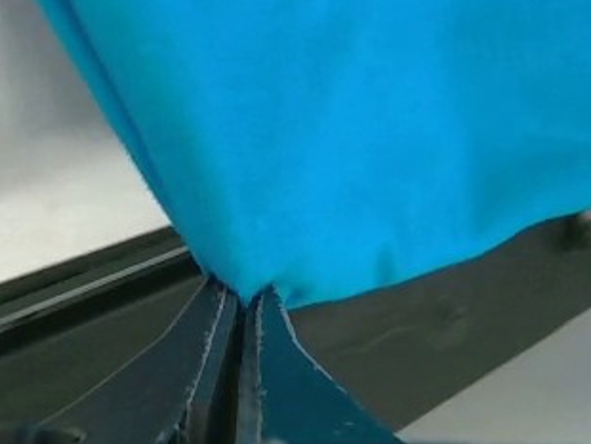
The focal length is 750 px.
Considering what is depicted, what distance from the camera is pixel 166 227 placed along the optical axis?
246mm

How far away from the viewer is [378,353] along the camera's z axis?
341mm

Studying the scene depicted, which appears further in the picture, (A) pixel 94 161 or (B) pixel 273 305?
(A) pixel 94 161

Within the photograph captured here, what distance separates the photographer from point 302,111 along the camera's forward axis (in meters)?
0.229

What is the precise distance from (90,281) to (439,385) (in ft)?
0.696

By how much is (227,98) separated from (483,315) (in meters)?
0.224

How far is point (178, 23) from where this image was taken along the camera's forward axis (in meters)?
0.200

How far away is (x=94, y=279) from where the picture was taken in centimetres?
23.6

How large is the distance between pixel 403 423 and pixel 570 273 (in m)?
0.137

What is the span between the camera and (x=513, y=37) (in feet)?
0.878

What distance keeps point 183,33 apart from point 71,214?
0.212 feet

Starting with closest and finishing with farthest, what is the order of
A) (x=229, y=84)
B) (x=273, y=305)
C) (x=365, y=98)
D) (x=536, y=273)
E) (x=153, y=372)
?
(x=153, y=372) → (x=273, y=305) → (x=229, y=84) → (x=365, y=98) → (x=536, y=273)

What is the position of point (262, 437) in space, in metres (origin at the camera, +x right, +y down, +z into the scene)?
(-0.003, 0.021, 0.073)

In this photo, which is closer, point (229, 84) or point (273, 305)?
point (273, 305)

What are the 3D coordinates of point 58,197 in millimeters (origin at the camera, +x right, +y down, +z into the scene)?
(-70, -7, 216)

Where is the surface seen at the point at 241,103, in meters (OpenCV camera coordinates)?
(-0.016, -0.035, 0.215)

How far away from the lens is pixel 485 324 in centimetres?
39.0

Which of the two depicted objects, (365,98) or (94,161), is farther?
(365,98)

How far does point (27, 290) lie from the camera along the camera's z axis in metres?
0.224

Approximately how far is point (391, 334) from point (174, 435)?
0.910 ft

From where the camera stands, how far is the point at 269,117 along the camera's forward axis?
0.727 ft

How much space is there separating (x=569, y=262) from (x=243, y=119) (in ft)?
0.892

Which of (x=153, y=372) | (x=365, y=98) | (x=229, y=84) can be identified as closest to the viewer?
(x=153, y=372)
